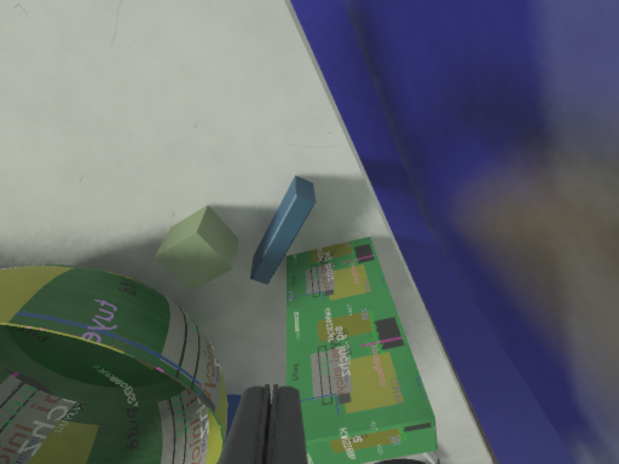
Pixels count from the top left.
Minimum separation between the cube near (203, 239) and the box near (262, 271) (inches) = 0.4
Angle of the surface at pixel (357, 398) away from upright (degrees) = 0
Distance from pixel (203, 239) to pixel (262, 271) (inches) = 1.4
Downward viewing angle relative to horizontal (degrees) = 56
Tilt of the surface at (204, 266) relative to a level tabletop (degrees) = 0
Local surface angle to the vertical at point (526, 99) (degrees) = 0
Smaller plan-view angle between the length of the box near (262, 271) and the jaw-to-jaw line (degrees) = 63
